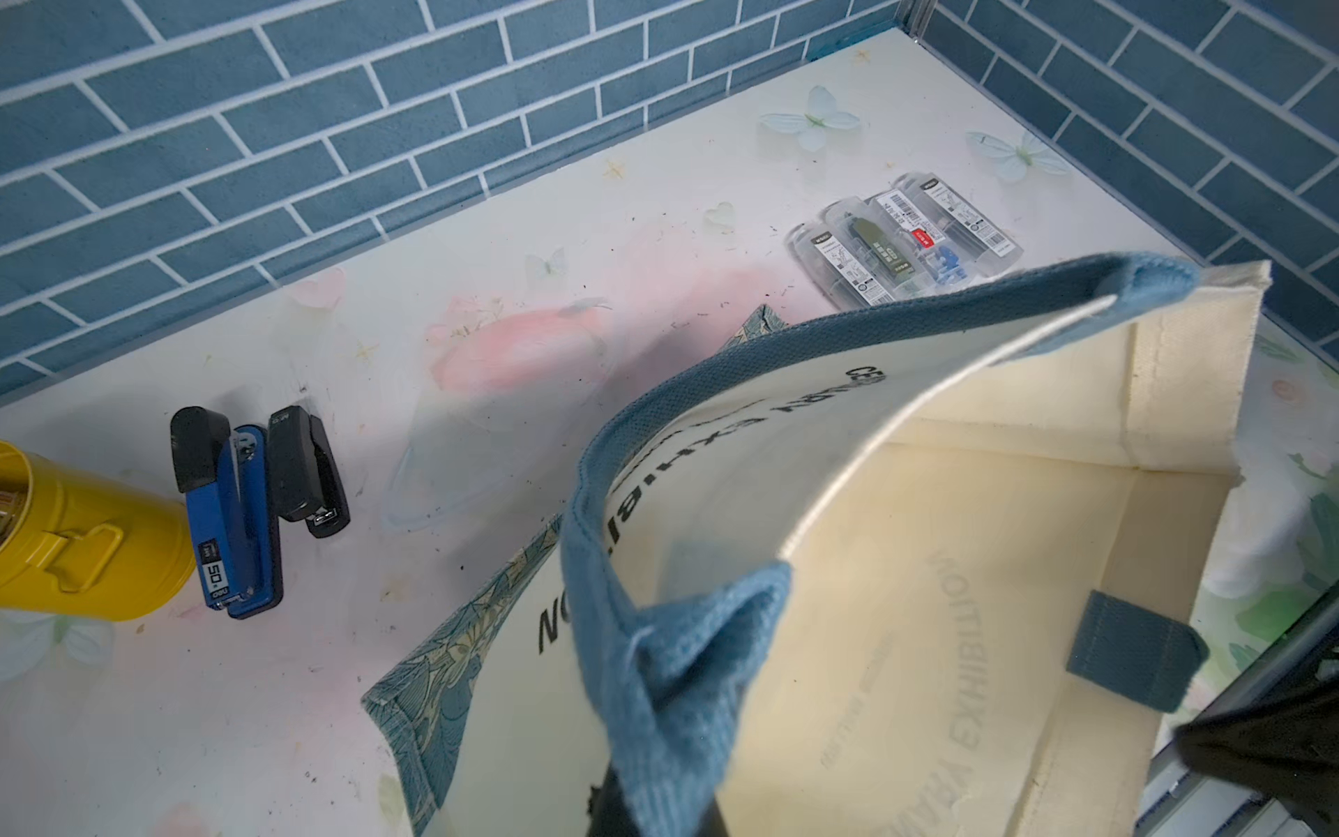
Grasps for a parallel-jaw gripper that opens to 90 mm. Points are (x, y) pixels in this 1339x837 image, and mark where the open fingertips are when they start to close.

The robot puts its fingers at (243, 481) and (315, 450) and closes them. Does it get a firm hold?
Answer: No

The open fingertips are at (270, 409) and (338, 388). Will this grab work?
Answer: No

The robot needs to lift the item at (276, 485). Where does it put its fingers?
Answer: [[269, 498], [353, 456]]

